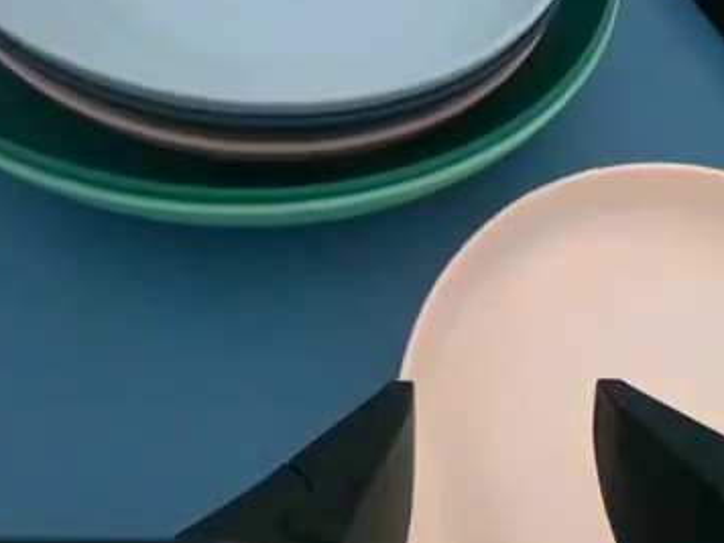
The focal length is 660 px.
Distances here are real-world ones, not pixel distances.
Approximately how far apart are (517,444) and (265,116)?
111mm

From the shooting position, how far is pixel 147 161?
0.18 metres

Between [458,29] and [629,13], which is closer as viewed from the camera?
[458,29]

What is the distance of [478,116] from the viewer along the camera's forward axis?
0.20 m

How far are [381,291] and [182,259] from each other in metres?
0.06

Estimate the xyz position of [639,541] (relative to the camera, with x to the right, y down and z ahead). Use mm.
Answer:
(37, 36, 83)

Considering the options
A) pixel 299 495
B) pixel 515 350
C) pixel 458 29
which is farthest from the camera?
pixel 458 29

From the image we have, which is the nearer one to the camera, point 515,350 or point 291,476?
point 291,476

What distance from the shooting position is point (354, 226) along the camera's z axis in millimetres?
213

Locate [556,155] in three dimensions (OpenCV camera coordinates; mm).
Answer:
(69, -41, 232)

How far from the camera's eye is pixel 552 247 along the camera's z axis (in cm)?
20.5

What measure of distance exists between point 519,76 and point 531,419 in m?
0.11

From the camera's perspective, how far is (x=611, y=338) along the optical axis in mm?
197

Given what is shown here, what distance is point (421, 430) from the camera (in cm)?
17.6

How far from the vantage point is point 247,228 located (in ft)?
0.69

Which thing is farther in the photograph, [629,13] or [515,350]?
[629,13]

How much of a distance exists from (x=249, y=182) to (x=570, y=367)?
0.347 ft

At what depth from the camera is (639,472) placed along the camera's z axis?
83mm

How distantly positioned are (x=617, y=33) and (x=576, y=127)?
59 millimetres

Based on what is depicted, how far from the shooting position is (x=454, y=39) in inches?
8.60

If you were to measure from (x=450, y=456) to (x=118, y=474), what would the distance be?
0.279 ft

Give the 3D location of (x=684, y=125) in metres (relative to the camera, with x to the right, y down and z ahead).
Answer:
(0.123, -0.056, 0.243)

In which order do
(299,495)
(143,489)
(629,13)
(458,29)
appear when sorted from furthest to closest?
(629,13)
(458,29)
(143,489)
(299,495)
